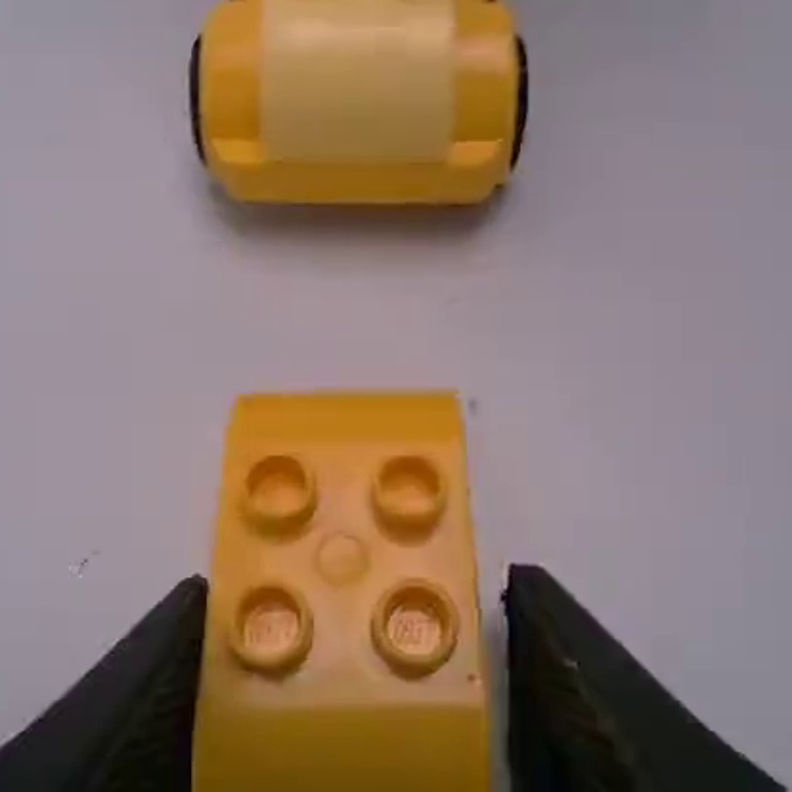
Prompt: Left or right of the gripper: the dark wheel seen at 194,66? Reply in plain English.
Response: Measured against the claw, the dark wheel seen at 194,66 lies left.

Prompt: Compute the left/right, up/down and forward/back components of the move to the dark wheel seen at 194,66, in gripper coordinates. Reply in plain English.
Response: The TCP reaches the dark wheel seen at 194,66 after a tool-frame translation of 1.2 in to the left, 2.3 in up and 2.9 in forward.

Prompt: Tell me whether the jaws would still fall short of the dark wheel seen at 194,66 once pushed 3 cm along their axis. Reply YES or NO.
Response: YES

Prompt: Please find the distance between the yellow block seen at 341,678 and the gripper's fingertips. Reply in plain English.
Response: The gap from the gripper tips to the yellow block seen at 341,678 is around 0.6 in.

